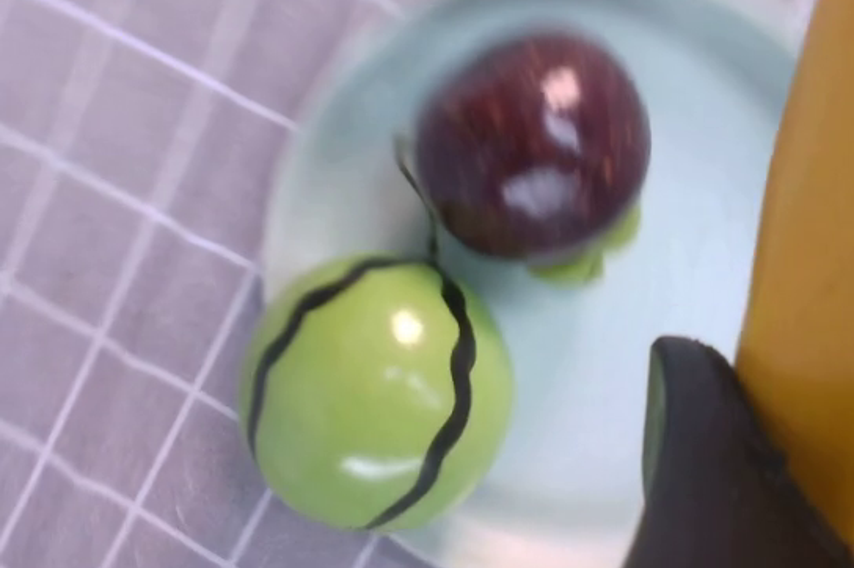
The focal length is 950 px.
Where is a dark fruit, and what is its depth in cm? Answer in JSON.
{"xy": [531, 146], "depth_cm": 24.4}
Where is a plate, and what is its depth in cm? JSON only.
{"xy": [573, 512], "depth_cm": 31.1}
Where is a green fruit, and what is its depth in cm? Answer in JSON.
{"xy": [379, 377], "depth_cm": 25.2}
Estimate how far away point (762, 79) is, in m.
0.28
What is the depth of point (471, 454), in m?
0.09
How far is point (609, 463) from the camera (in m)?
0.31
